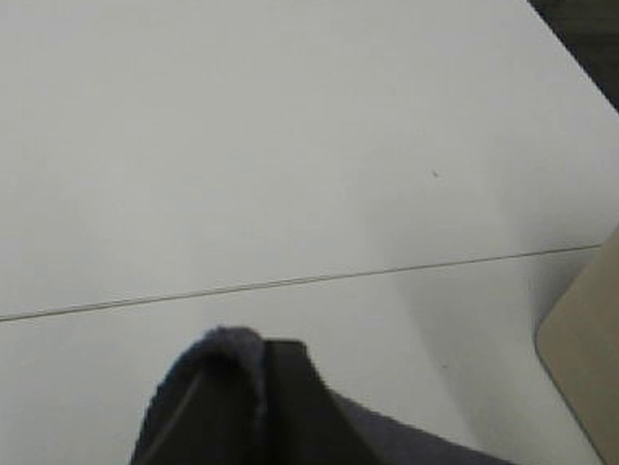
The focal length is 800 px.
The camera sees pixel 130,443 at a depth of 49 centimetres.
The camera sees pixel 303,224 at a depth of 65 centimetres.
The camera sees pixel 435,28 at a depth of 89 centimetres.
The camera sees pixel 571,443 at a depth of 59 centimetres.
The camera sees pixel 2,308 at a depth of 52 centimetres.
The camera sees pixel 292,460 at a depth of 9 centimetres.
